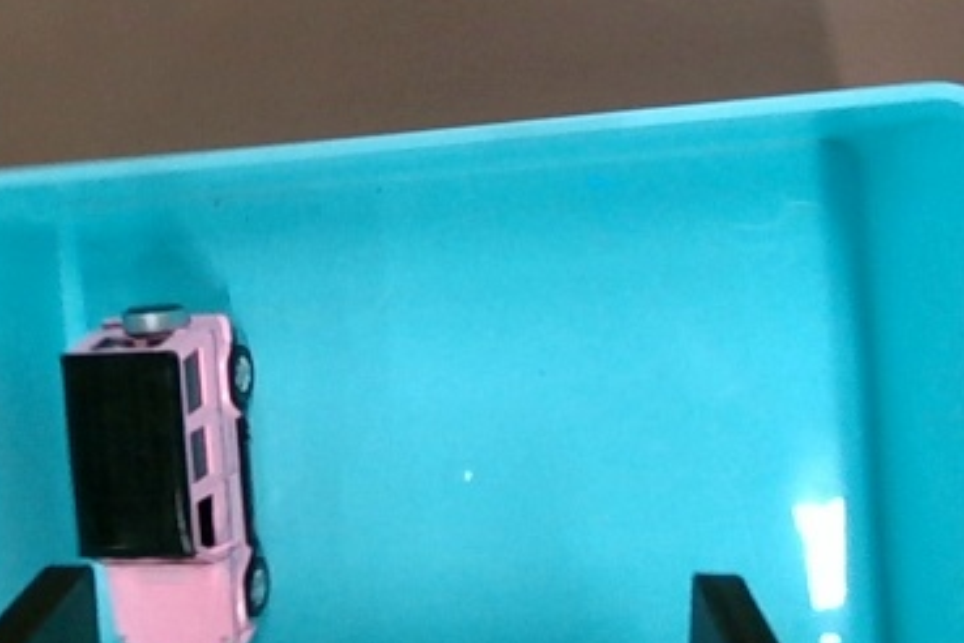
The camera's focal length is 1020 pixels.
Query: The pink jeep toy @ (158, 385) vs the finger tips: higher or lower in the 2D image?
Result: Higher.
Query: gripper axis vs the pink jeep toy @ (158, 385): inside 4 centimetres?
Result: No.
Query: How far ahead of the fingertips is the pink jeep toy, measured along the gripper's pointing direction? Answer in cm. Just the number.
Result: 15.1
